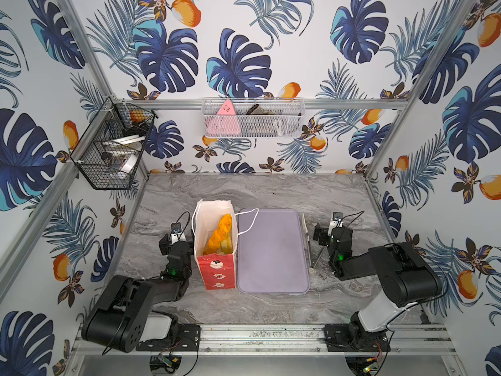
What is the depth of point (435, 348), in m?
0.747
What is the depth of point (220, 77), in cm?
88.4
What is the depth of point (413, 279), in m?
0.481
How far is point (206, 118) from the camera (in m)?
0.958
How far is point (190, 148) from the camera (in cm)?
115.1
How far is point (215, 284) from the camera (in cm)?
80.8
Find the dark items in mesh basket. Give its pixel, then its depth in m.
(258, 121), 0.960 m
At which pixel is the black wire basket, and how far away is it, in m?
(110, 153), 0.825 m
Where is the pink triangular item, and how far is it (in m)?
(224, 122), 0.885 m
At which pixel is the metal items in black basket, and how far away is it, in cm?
(121, 153), 83.4 cm
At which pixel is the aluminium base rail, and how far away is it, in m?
(216, 338), 0.772 m
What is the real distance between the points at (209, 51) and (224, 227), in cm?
62.2
